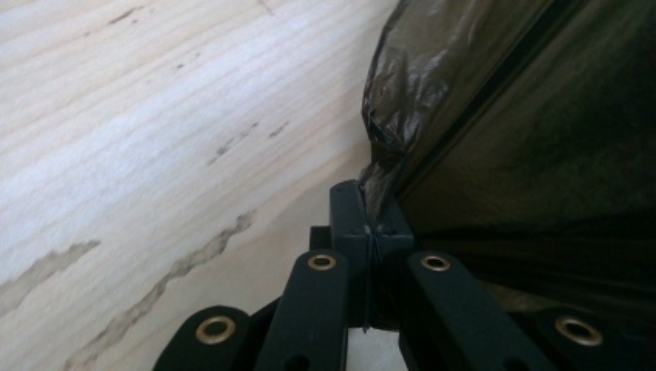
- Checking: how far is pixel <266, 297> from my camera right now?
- 10.2 centimeters.
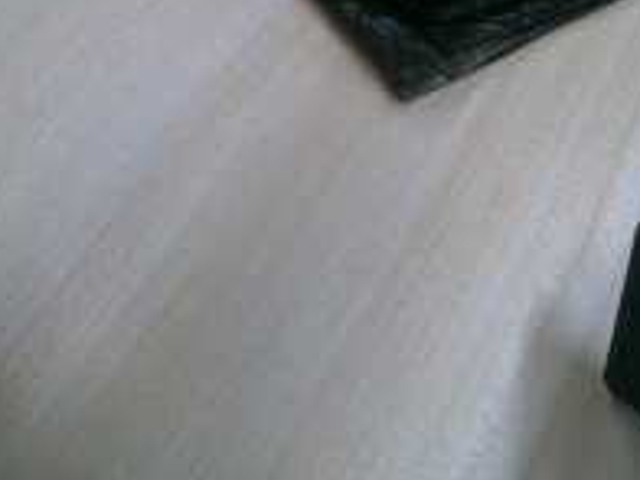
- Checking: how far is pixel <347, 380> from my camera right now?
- 10.2 centimeters.
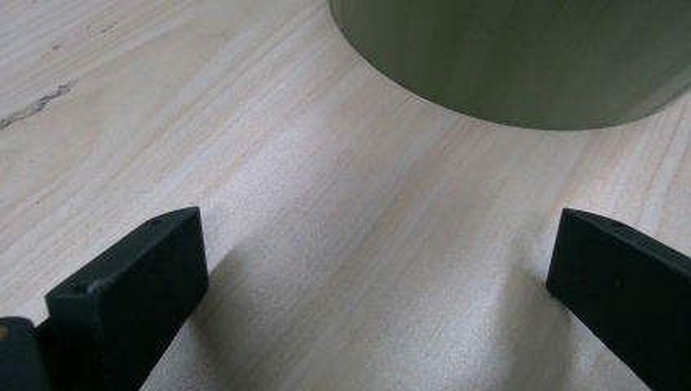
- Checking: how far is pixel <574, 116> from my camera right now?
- 11.6 centimeters.
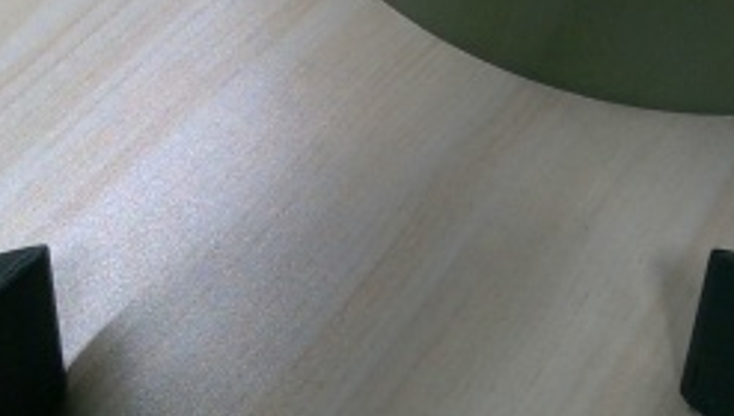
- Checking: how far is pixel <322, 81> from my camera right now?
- 12.4 centimeters.
